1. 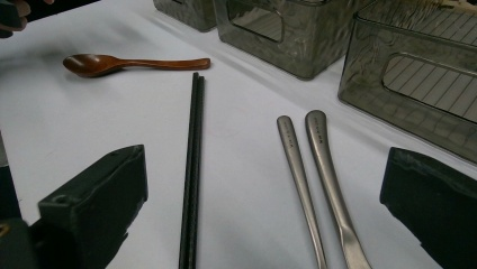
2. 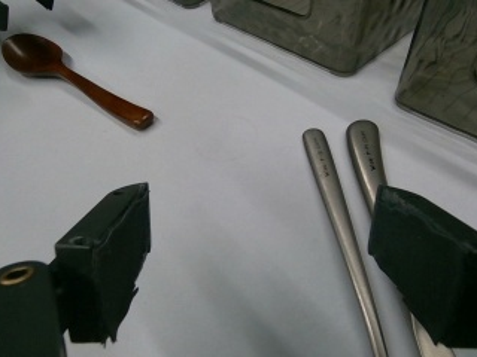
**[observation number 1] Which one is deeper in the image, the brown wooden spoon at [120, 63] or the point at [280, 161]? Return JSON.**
{"estimate": "brown wooden spoon at [120, 63]"}

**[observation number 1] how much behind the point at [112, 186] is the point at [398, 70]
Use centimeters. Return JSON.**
{"estimate_cm": 18.1}

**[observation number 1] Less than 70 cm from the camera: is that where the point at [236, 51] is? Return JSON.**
{"estimate": true}

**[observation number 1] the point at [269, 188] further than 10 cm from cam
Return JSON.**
{"estimate": true}

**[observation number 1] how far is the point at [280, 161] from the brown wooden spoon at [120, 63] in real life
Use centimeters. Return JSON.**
{"estimate_cm": 23.1}

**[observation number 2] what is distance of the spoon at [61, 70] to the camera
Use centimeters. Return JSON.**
{"estimate_cm": 25.4}

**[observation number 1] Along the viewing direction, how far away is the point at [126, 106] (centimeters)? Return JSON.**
{"estimate_cm": 25.9}

